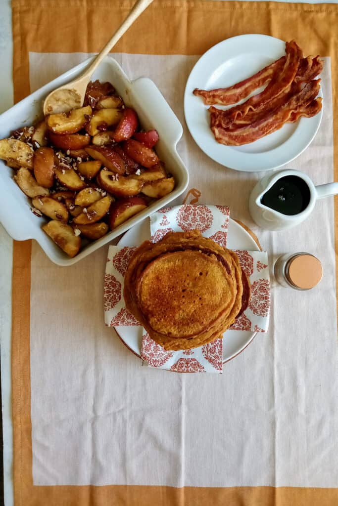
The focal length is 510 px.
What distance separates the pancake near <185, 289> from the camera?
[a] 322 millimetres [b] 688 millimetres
b
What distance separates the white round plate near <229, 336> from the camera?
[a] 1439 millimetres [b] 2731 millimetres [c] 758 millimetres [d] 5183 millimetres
c
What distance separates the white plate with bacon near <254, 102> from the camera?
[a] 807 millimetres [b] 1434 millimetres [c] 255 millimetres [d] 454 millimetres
a
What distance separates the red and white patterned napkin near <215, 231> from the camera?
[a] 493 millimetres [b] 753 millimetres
b
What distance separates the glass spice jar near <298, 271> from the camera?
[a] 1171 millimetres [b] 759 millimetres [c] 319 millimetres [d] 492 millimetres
b
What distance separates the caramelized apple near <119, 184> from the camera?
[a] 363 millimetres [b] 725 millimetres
b
